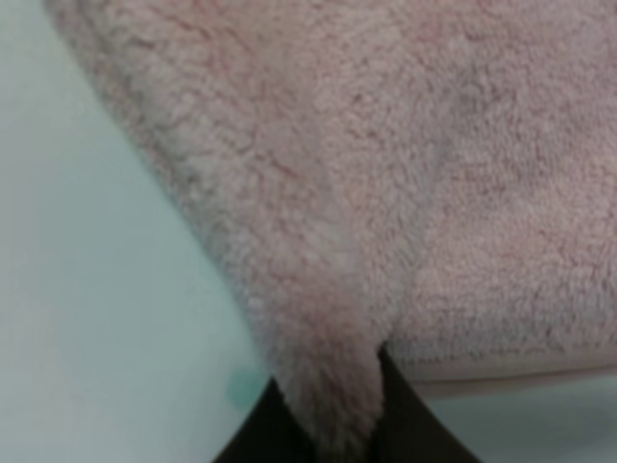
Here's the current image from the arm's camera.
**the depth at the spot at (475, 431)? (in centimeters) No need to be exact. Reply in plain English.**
Along the camera's viewing axis, the spot at (475, 431) is 12 cm out.

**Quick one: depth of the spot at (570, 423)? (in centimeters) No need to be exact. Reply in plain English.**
The distance between the lens and the spot at (570, 423) is 12 cm.

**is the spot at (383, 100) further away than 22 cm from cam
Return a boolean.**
False

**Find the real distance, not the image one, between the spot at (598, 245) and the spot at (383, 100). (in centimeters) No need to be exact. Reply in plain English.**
Between the spot at (598, 245) and the spot at (383, 100), the distance is 5 cm.

